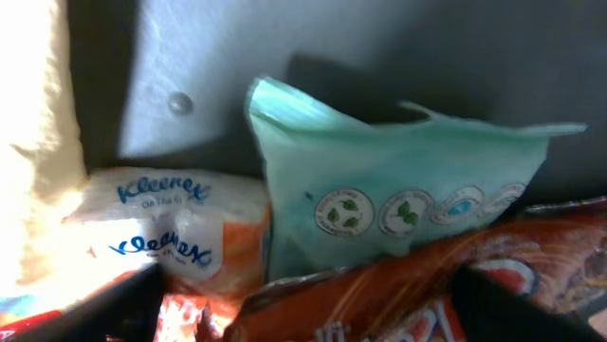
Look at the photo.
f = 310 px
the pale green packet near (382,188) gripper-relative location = Right: 2.0 centimeters, up: 3.4 centimeters, back: 0.3 centimeters.
